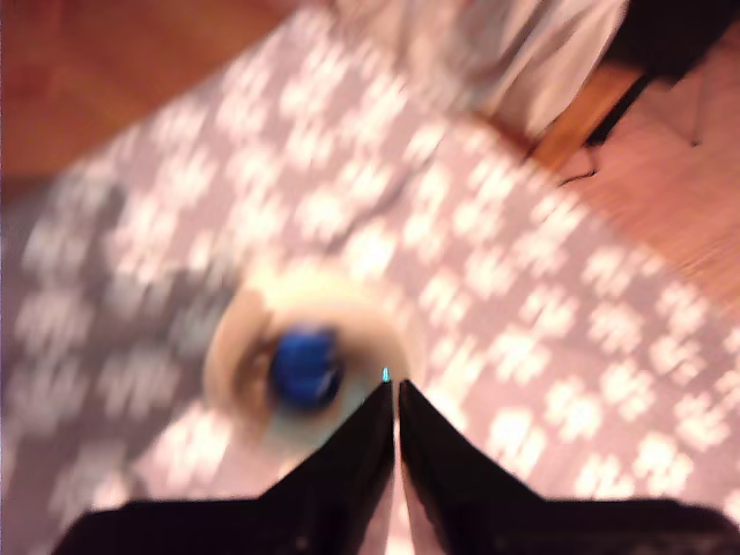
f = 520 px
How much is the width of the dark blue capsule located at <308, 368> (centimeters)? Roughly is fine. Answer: A gripper closing on the dark blue capsule located at <308, 368> needs an opening of about 3 centimeters.
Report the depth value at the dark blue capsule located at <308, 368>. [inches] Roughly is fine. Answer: Relative to the camera, the dark blue capsule located at <308, 368> sits at a depth of 9 inches.
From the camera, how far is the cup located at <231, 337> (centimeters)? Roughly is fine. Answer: The cup located at <231, 337> sits 21 centimeters from the camera.
